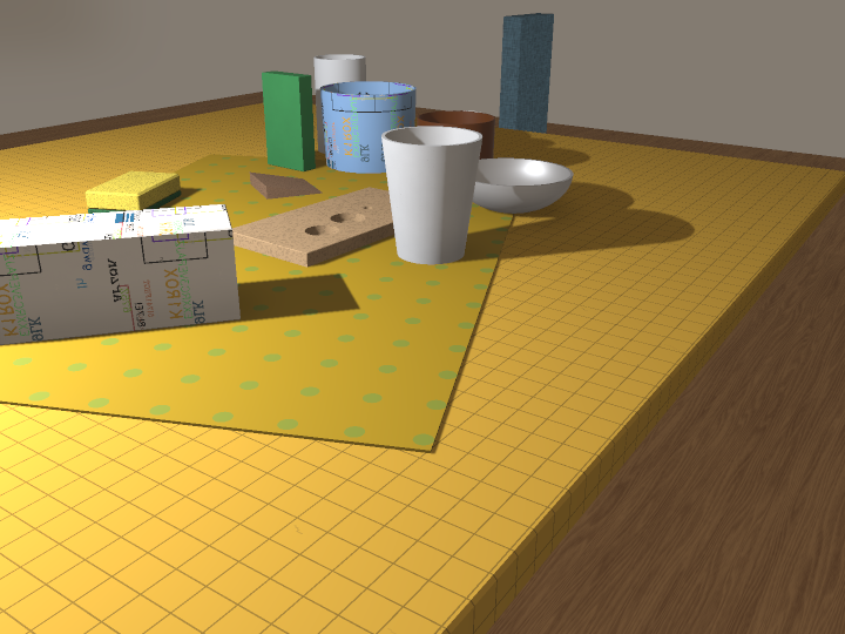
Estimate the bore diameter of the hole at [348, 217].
1.4 inches.
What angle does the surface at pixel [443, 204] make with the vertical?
7 degrees.
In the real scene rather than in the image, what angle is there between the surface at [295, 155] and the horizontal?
90 degrees.
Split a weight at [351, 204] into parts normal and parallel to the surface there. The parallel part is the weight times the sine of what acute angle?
0 degrees.
